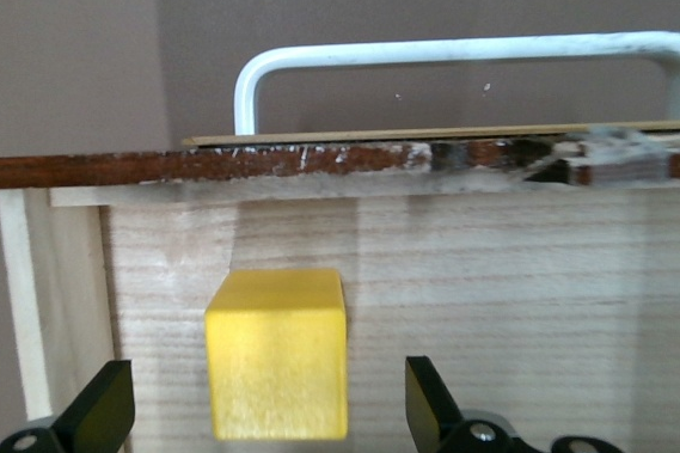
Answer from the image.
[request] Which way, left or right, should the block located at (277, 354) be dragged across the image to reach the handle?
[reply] right
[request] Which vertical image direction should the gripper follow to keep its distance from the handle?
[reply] down
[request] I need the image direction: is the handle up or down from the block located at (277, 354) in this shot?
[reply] up
